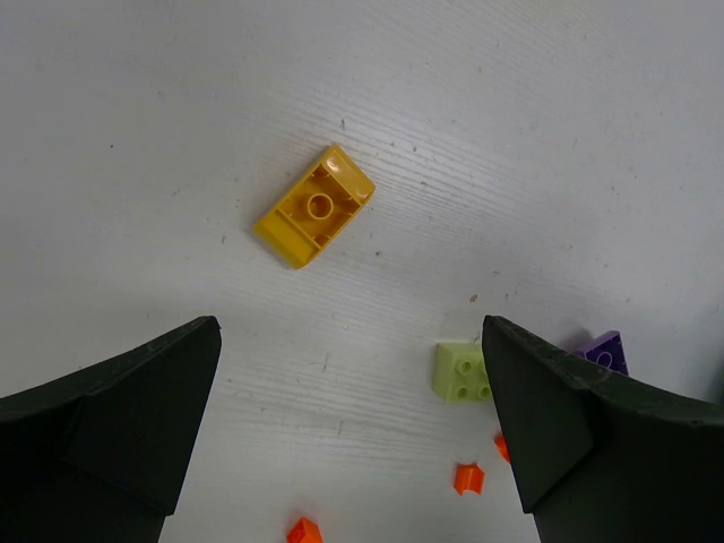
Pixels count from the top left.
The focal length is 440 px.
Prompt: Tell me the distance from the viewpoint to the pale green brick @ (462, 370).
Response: 26.1 cm

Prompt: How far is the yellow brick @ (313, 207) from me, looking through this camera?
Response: 22.5 cm

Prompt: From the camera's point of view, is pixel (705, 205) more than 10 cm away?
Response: yes

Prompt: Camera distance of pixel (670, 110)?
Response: 30.5 cm

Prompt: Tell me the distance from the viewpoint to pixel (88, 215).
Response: 20.7 cm

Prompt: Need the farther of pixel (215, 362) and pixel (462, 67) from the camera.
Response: pixel (462, 67)

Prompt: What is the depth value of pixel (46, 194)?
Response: 20.0 cm

